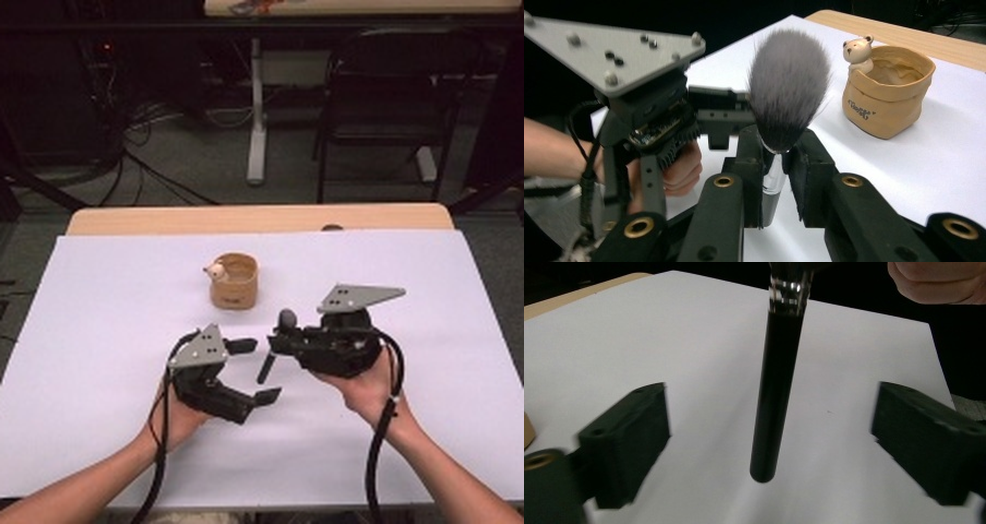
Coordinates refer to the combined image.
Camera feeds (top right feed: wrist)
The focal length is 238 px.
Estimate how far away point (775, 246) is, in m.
0.22
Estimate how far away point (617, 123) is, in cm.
15.8
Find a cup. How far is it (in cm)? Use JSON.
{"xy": [886, 93], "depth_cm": 22.5}
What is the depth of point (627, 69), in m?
0.13
